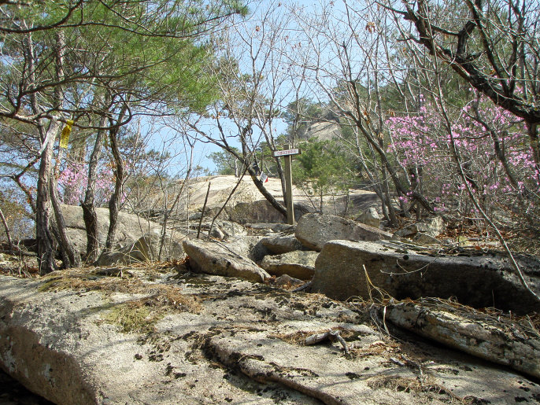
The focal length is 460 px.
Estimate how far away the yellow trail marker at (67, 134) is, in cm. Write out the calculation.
Edges: (69, 119), (62, 148)
True span parallel to the image plane ~ 28.5 cm
Span in pixels = sqrt((69 - 62)**2 + (148 - 119)**2) = 30 px
Distance from the camera = focal length * true span / span in pixels = 460 * 28.5 / 30 = 437.0 cm
